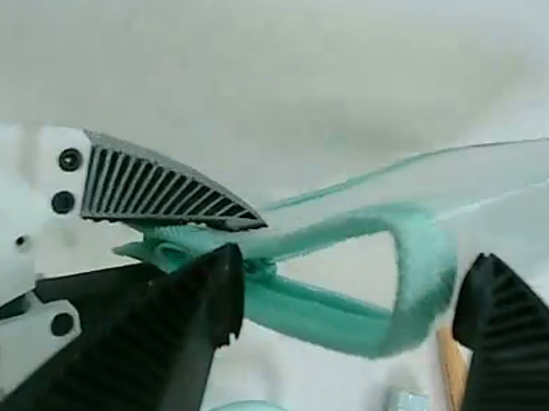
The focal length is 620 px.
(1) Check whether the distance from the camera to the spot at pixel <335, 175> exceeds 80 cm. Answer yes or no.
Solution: no
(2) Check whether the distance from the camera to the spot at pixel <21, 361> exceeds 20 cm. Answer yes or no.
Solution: no
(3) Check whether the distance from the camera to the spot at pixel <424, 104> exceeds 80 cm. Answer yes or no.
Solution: no
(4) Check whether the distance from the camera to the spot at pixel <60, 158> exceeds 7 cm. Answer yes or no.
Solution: yes
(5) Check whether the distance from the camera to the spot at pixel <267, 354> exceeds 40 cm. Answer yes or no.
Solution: no
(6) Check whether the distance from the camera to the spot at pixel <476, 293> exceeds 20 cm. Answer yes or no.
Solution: no
